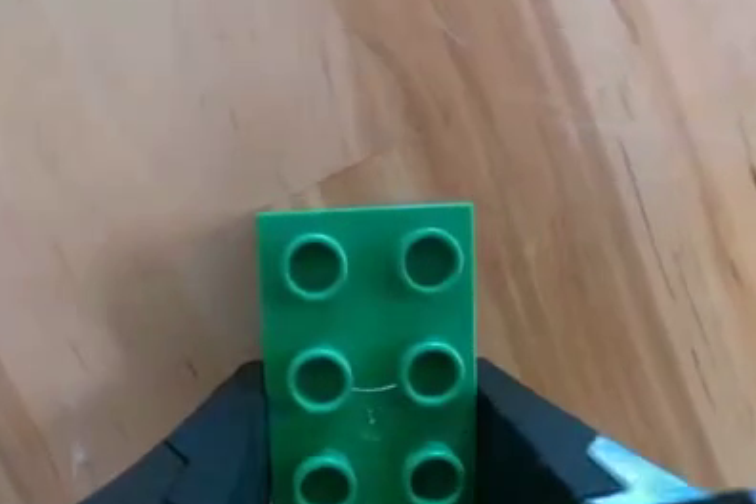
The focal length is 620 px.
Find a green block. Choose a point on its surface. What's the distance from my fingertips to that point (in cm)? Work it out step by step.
Where the fingertips would meet: pixel (362, 387), depth ≈ 10.9 cm
Green block: pixel (369, 325), depth ≈ 8.9 cm
Forward = object depth − fingertip depth = 8.9 − 10.9 = -2.0 cm
Right of the fingertips ≈ -0.1 cm
Down from the fingertips ≈ -1.2 cm
Straight-line distance = √(forward² + right² + down²) = √((-2.0)² + (-0.1)² + (-1.2)²) = 2.3 cm
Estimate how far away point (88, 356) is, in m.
0.10
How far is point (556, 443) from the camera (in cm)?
7.4
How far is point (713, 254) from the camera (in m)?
0.11
